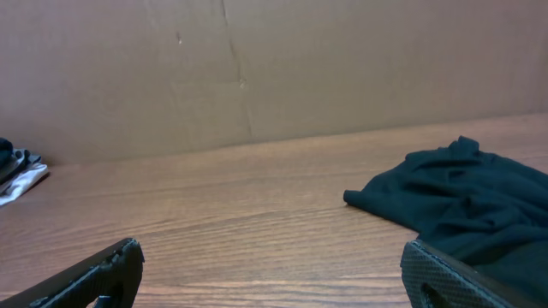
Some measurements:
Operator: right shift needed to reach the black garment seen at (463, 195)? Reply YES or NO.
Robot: YES.
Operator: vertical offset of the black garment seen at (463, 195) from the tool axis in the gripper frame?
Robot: Down 11.8 centimetres.
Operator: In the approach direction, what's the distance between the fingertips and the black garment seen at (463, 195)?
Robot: 21.7 centimetres.
